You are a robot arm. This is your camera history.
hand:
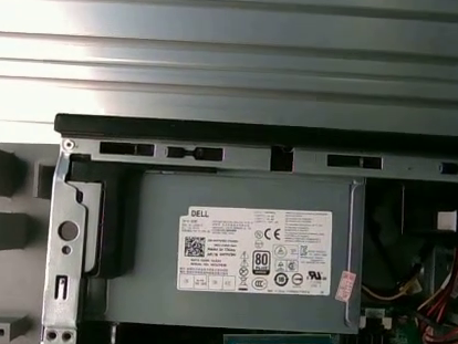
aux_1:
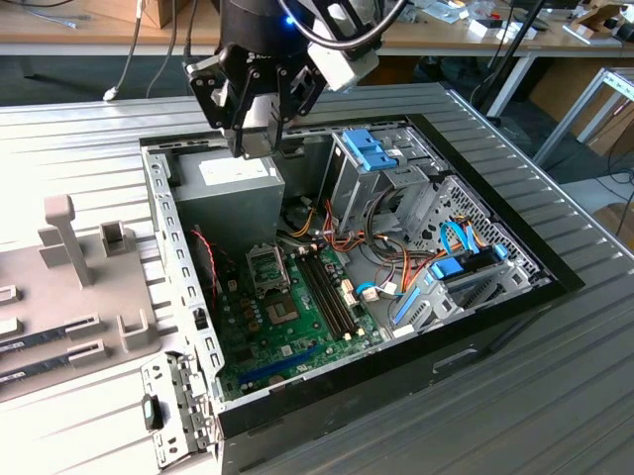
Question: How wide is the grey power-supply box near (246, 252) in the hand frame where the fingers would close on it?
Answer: About 3.0 inches across.

